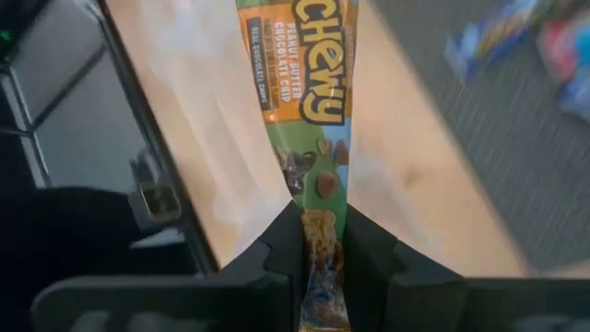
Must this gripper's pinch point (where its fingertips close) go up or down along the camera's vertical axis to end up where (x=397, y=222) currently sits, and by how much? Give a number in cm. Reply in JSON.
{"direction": "down", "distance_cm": 3.3}

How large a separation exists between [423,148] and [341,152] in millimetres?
214

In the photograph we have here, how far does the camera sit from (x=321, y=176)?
7.9cm

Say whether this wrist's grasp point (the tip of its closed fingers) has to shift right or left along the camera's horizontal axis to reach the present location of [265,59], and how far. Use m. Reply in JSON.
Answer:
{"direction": "left", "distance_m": 0.018}

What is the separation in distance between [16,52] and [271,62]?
2.403 feet

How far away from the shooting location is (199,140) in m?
0.372

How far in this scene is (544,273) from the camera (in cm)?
22.9

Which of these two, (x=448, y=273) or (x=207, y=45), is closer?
(x=448, y=273)

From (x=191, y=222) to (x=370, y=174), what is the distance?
0.220 meters

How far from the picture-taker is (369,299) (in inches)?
2.80

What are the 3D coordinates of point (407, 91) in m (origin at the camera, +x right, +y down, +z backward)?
(0.103, -0.068, -0.273)

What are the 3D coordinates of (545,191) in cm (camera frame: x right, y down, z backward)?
(19.4, 1.9, -22.9)

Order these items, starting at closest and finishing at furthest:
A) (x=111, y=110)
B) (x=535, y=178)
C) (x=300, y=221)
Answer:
(x=300, y=221) < (x=535, y=178) < (x=111, y=110)

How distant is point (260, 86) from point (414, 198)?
0.230m

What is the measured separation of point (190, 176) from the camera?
0.377m

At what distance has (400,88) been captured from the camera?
0.275 metres

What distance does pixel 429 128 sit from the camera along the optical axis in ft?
0.867

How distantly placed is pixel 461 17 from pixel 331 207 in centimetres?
25.8

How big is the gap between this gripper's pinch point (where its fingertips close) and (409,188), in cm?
18.6

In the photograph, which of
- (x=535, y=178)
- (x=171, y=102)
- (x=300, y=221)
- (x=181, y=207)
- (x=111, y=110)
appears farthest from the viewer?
(x=111, y=110)

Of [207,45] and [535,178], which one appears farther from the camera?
[207,45]

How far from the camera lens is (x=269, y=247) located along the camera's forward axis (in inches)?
2.73

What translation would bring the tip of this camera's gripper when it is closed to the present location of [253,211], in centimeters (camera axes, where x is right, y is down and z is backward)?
(-5.7, 3.2, -22.9)

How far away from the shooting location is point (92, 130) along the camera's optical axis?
0.460m

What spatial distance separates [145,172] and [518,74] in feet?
1.275

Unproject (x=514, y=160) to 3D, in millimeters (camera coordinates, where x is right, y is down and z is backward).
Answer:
(176, -5, -237)
